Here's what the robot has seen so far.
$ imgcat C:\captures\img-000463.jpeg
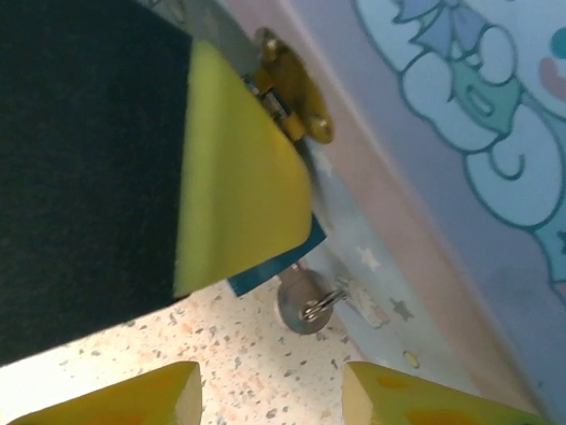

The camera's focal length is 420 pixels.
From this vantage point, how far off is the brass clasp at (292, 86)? 7.6 centimeters
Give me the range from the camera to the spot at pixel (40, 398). 14.3 centimeters
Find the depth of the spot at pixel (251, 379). 15.5 centimeters
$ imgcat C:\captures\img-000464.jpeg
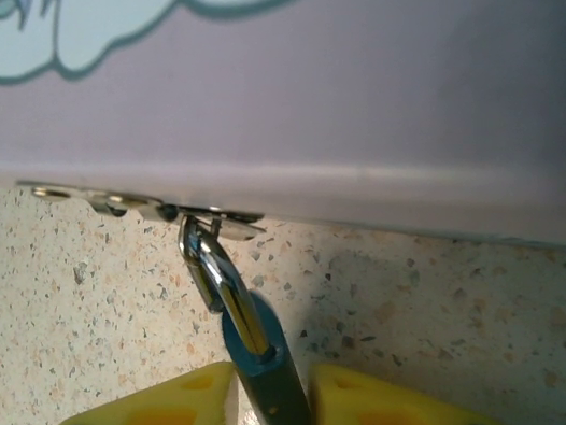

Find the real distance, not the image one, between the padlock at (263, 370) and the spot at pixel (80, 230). 11.9 centimeters
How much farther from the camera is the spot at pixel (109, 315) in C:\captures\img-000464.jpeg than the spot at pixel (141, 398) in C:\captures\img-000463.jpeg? 7.3 centimeters
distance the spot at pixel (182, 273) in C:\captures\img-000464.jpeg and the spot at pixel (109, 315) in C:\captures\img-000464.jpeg 3.8 centimeters
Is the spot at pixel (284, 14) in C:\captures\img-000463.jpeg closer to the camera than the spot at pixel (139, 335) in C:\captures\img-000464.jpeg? yes
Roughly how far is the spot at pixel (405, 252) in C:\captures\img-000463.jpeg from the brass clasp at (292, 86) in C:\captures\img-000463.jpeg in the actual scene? 3.8 centimeters
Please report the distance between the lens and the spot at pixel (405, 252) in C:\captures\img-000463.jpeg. 8.2 centimeters
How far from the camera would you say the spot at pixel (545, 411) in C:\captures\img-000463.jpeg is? 7.3 centimeters
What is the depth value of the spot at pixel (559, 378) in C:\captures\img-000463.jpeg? 7.2 centimeters
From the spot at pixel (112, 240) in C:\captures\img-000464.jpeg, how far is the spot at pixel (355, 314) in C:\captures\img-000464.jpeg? 9.5 centimeters
